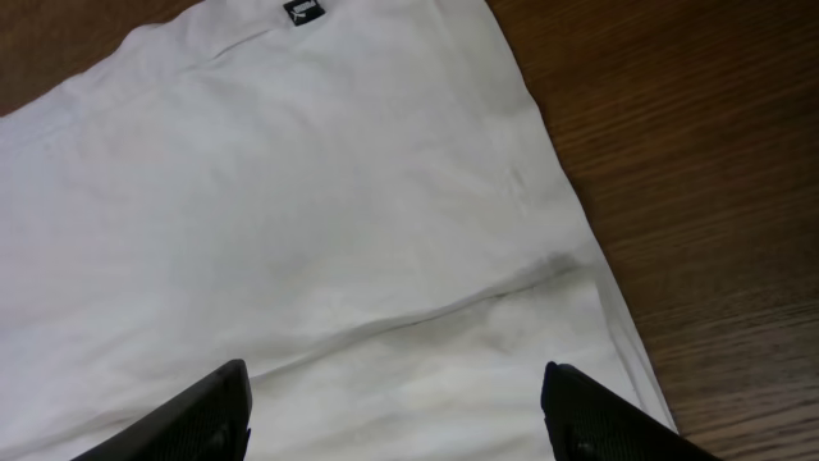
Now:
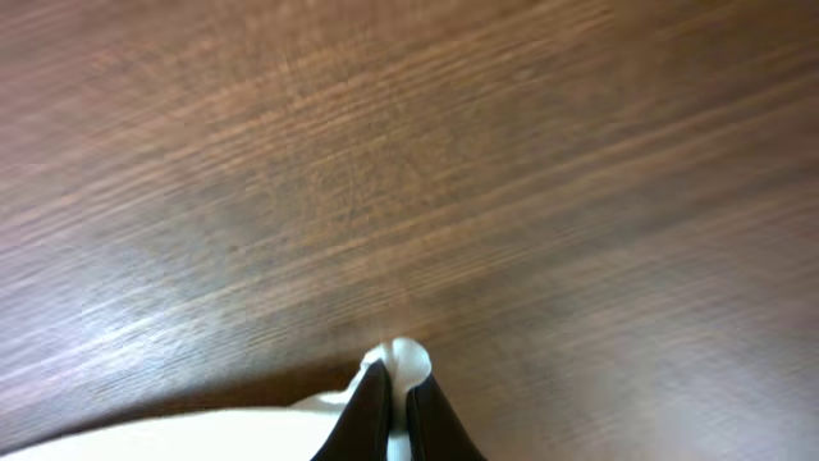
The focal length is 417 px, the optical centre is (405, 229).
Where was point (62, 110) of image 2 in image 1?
out of view
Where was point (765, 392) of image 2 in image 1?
out of view
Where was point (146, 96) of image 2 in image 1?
out of view
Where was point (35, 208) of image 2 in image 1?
out of view
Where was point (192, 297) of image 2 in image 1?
out of view
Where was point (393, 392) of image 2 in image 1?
on the gripper
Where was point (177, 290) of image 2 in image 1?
out of view
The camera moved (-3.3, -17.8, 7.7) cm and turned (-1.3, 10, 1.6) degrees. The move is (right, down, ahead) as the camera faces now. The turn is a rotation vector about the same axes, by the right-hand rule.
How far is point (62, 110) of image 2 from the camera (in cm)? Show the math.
In image 1: out of view, so can't triangulate
Depth ≈ 12.1 cm
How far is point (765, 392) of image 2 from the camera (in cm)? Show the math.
In image 1: out of view, so can't triangulate
Depth ≈ 11.7 cm
